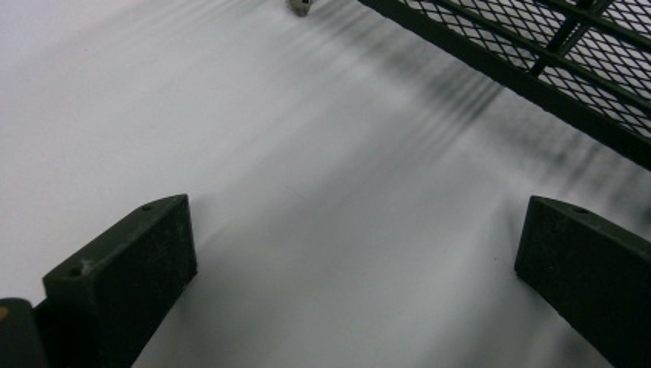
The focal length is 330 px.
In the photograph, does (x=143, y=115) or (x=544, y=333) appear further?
(x=143, y=115)

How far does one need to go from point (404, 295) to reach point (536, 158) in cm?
8.1

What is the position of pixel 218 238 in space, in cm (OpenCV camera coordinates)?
(-3.8, 1.9, 11.7)

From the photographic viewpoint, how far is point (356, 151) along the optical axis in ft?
0.441

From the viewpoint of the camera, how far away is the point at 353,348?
10.5 cm

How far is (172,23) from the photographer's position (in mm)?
161

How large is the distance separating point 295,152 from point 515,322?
96 millimetres

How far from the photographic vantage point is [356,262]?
0.116m

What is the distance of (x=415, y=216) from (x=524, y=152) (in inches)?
2.26

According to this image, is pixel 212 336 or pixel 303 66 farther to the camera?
pixel 303 66

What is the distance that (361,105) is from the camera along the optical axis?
0.472ft

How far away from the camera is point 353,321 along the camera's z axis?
0.354 feet

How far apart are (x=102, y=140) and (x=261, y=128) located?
6.3cm

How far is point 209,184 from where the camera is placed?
0.126 m

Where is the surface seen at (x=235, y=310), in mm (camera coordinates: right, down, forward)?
(-29, 41, 108)

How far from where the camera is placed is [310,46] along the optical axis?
0.157 m

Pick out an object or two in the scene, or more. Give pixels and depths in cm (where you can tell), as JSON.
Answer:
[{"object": "black wire cutlery basket", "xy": [538, 52]}, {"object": "pale lilac worktop cover", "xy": [269, 154], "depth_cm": 13.2}]
